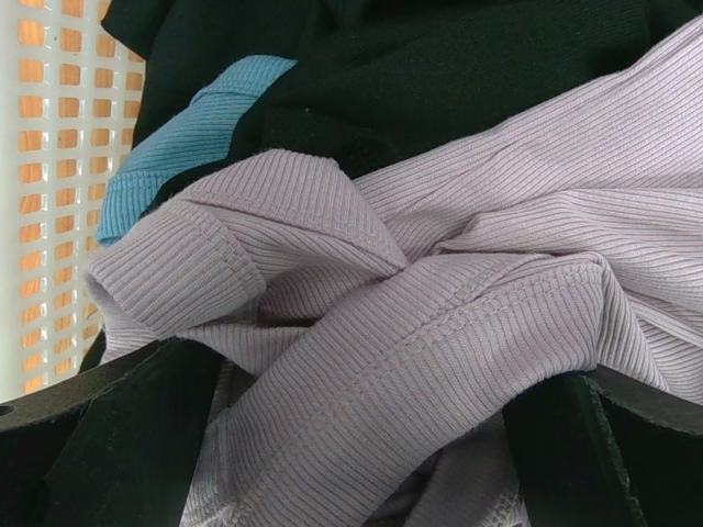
**I need the distance from the fingertips to the striped cloth at pixel x=595, y=236. (Unit: mm) Format: JSON**
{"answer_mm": 73}

**Compute the depth of the white basket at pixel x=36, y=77 in camera coordinates. (Unit: mm) Format: JSON**
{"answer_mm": 143}

**I need to center on the white basket. Shift left or right? Format: JSON**
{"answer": "left"}

